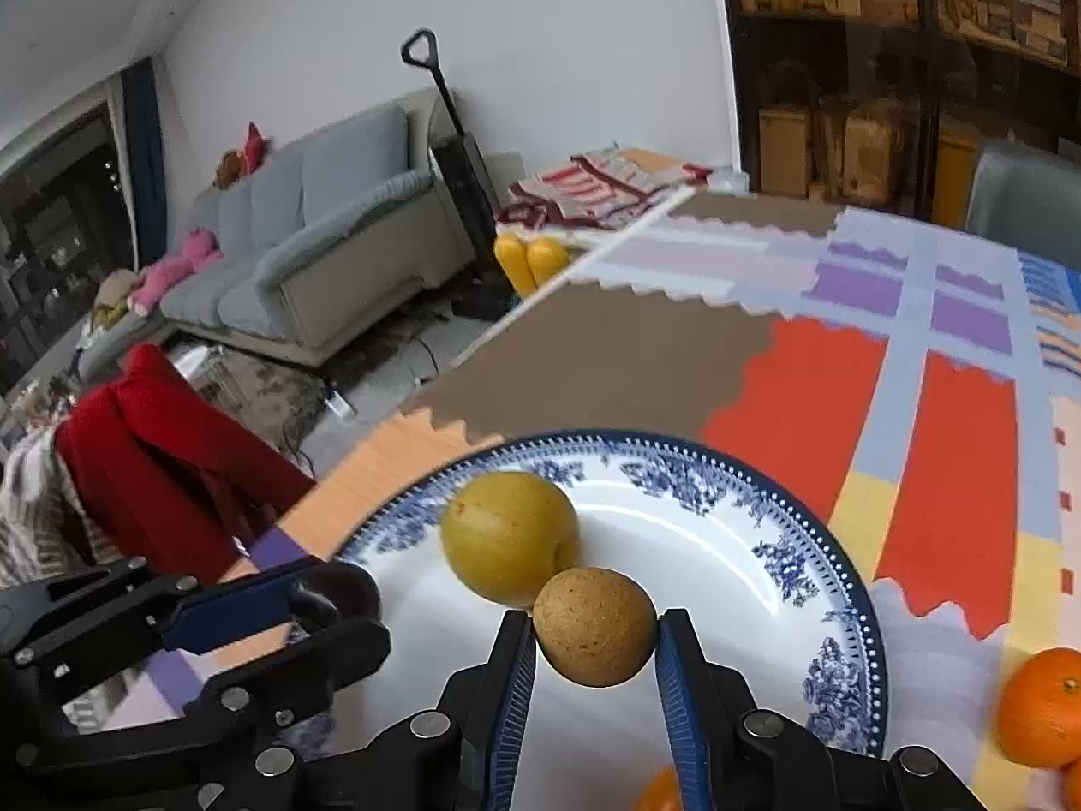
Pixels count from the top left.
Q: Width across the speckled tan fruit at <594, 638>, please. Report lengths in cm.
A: about 2.8 cm
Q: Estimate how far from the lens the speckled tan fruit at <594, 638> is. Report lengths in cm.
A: about 11.0 cm
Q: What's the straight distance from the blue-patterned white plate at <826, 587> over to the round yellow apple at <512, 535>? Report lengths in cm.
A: about 10.7 cm
